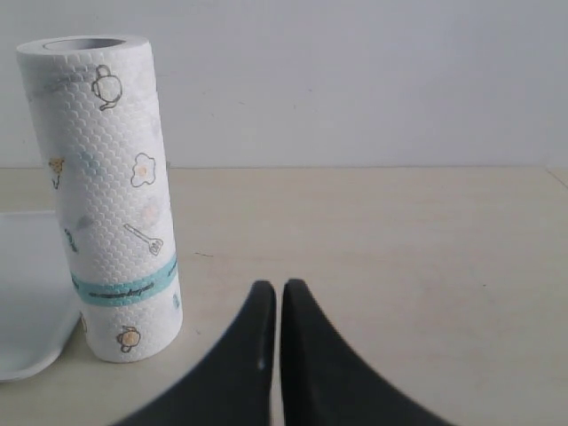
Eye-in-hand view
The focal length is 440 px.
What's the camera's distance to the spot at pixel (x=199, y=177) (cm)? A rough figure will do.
70
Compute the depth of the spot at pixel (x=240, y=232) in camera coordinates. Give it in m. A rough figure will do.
0.54
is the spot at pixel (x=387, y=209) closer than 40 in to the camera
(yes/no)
Yes.
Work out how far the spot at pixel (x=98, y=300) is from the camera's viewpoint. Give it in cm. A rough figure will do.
34
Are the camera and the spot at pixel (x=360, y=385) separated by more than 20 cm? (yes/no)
No.
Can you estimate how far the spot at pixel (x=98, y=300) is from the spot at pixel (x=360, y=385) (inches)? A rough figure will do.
12
